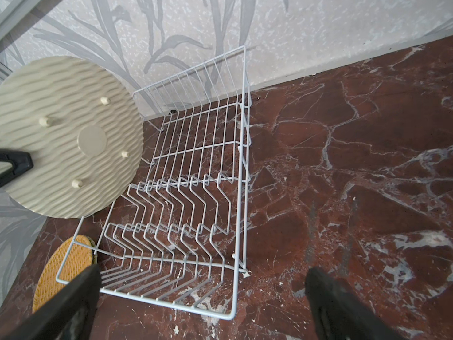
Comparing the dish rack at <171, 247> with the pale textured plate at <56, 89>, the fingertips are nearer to the pale textured plate.
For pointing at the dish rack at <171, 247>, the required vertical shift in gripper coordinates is down.
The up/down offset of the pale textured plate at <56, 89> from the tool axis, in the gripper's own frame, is 49 mm up.
